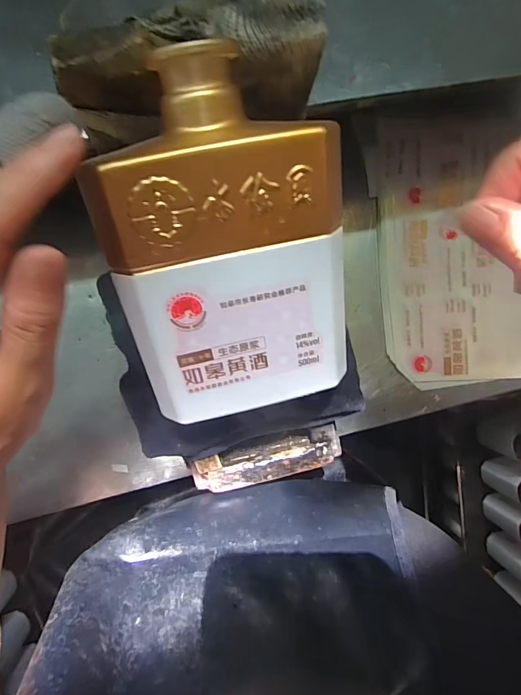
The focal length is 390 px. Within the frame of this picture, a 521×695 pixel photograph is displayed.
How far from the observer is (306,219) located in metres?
0.172

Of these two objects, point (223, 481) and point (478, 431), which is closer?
point (223, 481)

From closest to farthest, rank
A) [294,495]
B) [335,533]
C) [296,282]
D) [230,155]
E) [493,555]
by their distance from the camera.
[230,155] < [296,282] < [335,533] < [294,495] < [493,555]

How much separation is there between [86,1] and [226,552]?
1.095 feet

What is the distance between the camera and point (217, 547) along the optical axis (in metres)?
0.234

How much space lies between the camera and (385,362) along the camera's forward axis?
1.204 feet

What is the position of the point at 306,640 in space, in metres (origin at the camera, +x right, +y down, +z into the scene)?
(0.023, 0.143, 0.190)

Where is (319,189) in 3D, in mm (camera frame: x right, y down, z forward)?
(25, -68, 168)

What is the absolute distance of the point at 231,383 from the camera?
0.687ft

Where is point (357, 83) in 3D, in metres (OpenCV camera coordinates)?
(0.061, -0.166, 0.243)

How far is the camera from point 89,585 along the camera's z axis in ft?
0.666

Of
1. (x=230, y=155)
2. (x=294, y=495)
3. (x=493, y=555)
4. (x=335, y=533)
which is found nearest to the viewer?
(x=230, y=155)

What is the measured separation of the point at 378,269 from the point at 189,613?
0.311m

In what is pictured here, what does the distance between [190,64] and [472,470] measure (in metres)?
0.787

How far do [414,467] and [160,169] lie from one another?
855 millimetres

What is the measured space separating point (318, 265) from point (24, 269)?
12.1 centimetres

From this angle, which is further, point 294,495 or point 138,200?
point 294,495

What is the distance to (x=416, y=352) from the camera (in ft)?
1.210

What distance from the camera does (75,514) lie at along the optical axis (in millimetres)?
417

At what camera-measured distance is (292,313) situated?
0.638 ft

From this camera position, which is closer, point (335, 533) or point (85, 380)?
point (335, 533)

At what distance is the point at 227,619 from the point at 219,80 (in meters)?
0.251

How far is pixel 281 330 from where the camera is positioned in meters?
0.198
